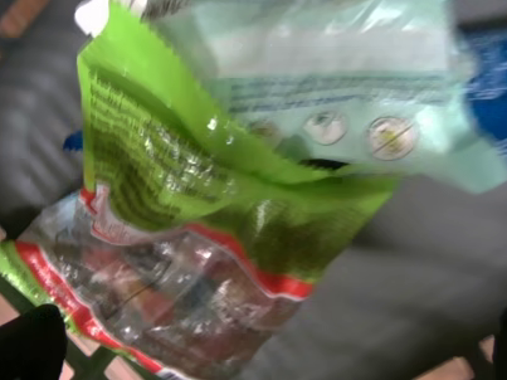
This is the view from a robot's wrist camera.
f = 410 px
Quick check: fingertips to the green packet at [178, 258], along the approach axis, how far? 63 millimetres
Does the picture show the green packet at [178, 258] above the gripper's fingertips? yes
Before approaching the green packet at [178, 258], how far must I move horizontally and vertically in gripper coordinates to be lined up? left: 37 millimetres / down: 26 millimetres
